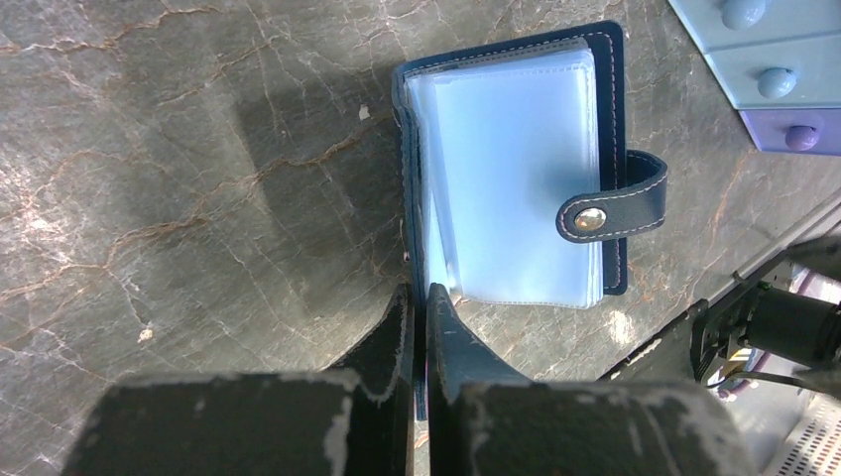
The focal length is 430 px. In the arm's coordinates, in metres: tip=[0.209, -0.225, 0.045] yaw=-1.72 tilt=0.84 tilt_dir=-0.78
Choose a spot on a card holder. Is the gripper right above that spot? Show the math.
Card holder: at (517, 169)
Where the gripper would land: (371, 266)
Gap right in the picture ≈ 0.019 m
Gap up in the picture ≈ 0.043 m
Picture right, in the arm's axes = (cos(yaw), sin(yaw)) = (cos(-1.72), sin(-1.72)) = (-0.149, -0.989)
Picture up, in the arm's axes = (-sin(yaw), cos(yaw)) = (0.989, -0.149)
Move = gap right × picture right + gap up × picture up = 0.019 × (-0.149, -0.989) + 0.043 × (0.989, -0.149) = (0.040, -0.025) m
Target = tip + move = (0.209, -0.225) + (0.040, -0.025) = (0.249, -0.250) m
Length of the move = √(0.040² + (-0.025)²) = 0.047 m
Lined up (within 0.02 m)? 0.047 ≥ 0.02, so no
